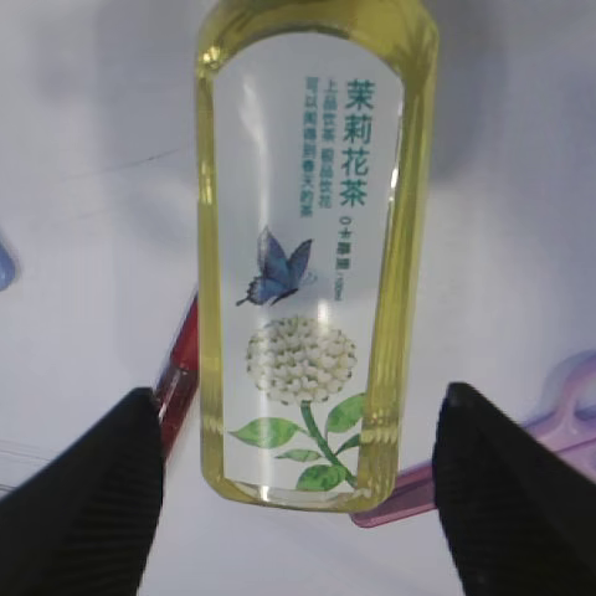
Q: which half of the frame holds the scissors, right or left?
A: right
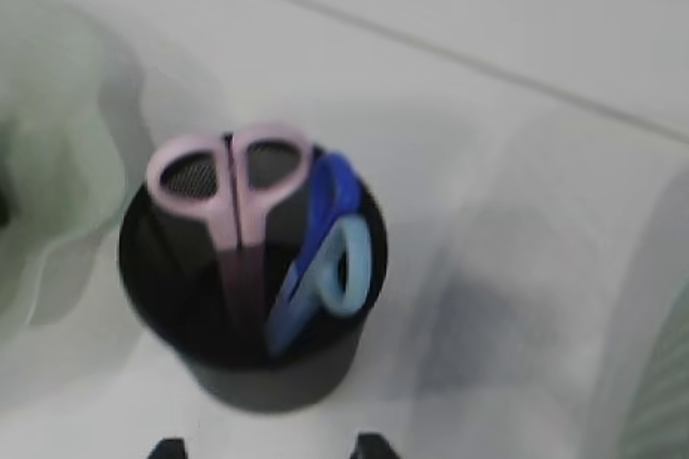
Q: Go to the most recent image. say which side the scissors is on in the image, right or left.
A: left
